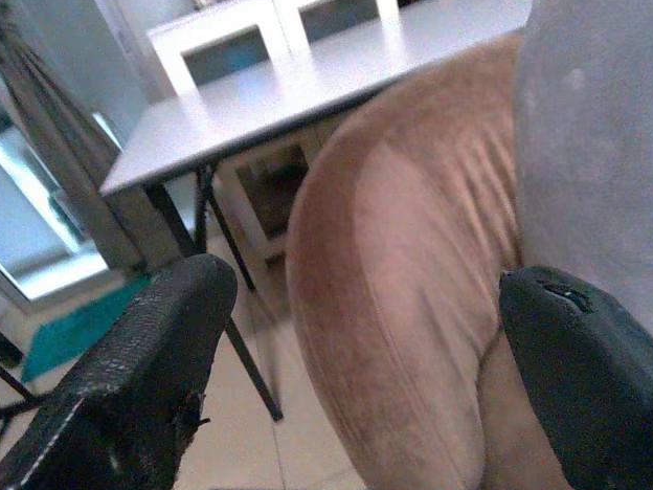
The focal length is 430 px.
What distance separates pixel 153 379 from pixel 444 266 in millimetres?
480

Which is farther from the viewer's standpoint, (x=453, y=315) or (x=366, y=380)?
(x=453, y=315)

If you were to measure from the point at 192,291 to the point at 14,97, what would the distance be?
1.647 m

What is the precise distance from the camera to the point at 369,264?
43.6 cm

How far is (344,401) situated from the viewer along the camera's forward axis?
38.8 centimetres

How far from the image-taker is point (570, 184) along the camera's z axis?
30.3cm

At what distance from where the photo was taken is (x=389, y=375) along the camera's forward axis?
39.0cm

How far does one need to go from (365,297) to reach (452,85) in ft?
1.131

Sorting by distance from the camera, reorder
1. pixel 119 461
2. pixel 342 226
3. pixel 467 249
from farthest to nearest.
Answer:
pixel 467 249, pixel 342 226, pixel 119 461

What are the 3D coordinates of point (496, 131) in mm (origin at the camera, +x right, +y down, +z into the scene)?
(226, -151, 567)

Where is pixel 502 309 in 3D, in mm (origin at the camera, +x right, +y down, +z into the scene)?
(41, 15, 100)

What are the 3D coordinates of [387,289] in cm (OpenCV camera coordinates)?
(6.1, 4.4, 42.7)

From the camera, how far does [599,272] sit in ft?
0.984

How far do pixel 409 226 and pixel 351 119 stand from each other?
0.632 ft

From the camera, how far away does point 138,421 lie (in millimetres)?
61

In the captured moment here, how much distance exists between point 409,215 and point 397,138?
0.111 m

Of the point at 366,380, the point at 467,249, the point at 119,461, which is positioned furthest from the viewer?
the point at 467,249

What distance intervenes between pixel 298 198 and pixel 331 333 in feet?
0.633

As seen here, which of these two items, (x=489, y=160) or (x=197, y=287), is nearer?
(x=197, y=287)

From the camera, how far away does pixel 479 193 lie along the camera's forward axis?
0.554 meters

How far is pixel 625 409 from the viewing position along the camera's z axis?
6.2cm

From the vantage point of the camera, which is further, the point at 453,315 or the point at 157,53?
the point at 157,53

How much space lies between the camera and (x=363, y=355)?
15.51 inches
